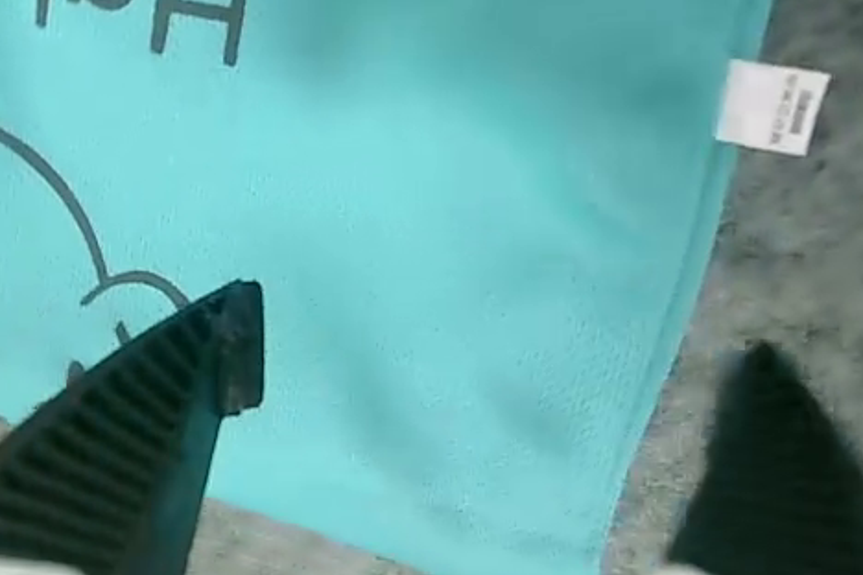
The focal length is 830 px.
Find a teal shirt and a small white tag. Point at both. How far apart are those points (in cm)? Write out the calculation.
Teal shirt: pixel (412, 100), depth ≈ 16.5 cm
Small white tag: pixel (771, 104), depth ≈ 15.9 cm
Difference across the image ≈ 6.8 cm
Depth difference = 16.5 − 15.9 = 0.6 cm
Total distance = √(difference across the image² + depth difference²) = √(6.8² + 0.6²) = 6.8 cm
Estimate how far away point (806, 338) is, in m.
0.172
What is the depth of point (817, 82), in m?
0.157
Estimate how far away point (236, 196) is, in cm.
17.6
